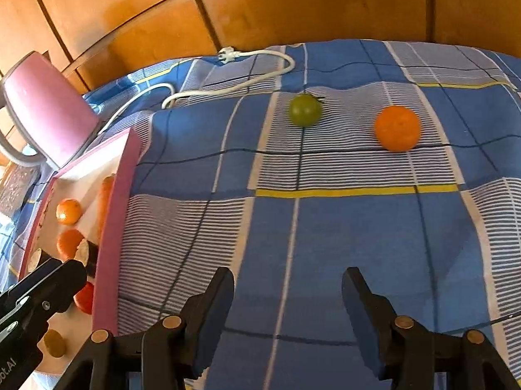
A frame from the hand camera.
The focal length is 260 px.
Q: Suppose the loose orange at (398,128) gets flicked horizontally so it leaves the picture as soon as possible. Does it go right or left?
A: right
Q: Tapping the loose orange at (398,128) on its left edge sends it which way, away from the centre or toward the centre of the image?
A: away from the centre
